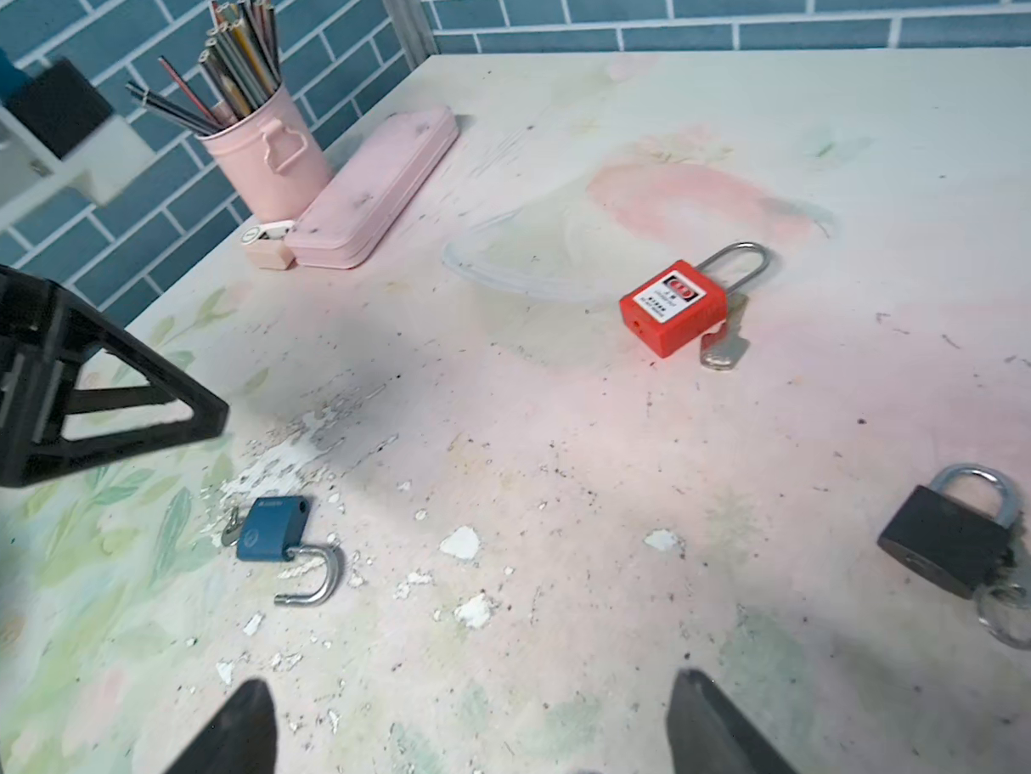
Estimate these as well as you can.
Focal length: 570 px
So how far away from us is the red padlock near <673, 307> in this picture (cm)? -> around 32.3 centimeters
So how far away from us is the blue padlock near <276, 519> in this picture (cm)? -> around 34.2 centimeters
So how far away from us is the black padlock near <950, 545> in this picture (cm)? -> around 21.6 centimeters
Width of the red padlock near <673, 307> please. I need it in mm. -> around 43 millimeters
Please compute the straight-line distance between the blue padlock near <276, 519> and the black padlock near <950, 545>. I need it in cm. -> around 32.1 centimeters
